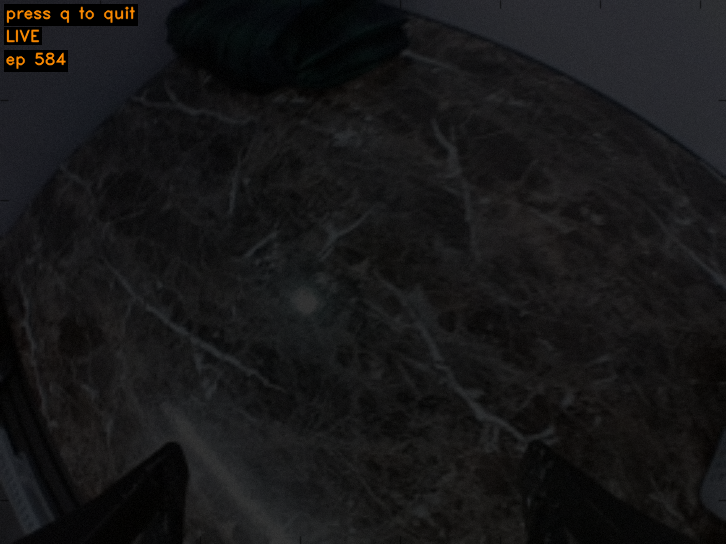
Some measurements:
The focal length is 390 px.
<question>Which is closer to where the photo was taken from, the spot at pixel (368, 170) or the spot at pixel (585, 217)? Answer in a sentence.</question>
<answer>Between the spot at pixel (368, 170) and the spot at pixel (585, 217), the one that comes first in depth is the spot at pixel (585, 217).</answer>
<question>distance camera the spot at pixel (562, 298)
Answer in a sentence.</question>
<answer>The camera sees the spot at pixel (562, 298) at a depth of 11 inches.</answer>
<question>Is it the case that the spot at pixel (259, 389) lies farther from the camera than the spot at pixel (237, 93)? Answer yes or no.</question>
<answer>No.</answer>
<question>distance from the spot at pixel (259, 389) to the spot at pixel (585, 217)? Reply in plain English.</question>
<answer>Straight-line distance, the spot at pixel (259, 389) to the spot at pixel (585, 217): 13 inches.</answer>
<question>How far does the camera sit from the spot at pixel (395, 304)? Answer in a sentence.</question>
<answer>Seen from the camera, the spot at pixel (395, 304) lies at a depth of 12 inches.</answer>
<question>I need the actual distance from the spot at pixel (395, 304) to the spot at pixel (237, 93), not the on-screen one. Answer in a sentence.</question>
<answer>The vector from the spot at pixel (395, 304) to the spot at pixel (237, 93) has a length of 14 inches.</answer>
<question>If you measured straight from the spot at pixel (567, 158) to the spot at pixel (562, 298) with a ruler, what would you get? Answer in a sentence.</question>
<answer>Between the spot at pixel (567, 158) and the spot at pixel (562, 298), the distance is 6 inches.</answer>
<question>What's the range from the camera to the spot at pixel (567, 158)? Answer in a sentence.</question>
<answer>Seen from the camera, the spot at pixel (567, 158) lies at a depth of 13 inches.</answer>
